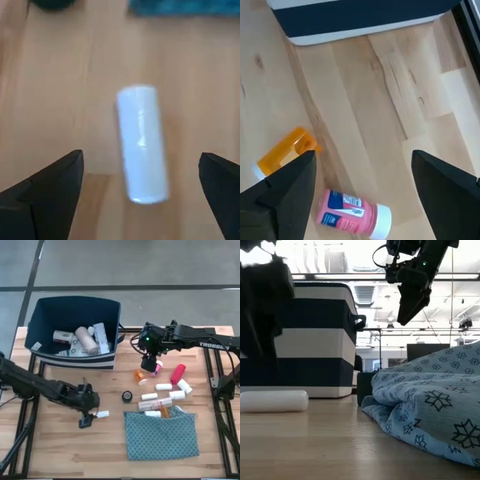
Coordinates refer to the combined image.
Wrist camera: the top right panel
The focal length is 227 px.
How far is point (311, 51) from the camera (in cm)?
29.2
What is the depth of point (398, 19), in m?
0.277
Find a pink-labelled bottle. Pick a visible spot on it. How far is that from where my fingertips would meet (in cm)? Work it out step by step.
Where the fingertips would meet: pixel (371, 164), depth ≈ 10.9 cm
Pink-labelled bottle: pixel (353, 213), depth ≈ 24.0 cm
Ahead = object depth - fingertip depth = 24.0 - 10.9 = 13.1 cm
Right of the fingertips ≈ -0.6 cm
Down from the fingertips ≈ 7.5 cm
Total distance = sqrt(ahead^2 + right^2 + down^2) = sqrt(13.1^2 + (-0.6)^2 + 7.5^2) = 15.1 cm
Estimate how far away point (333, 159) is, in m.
0.280
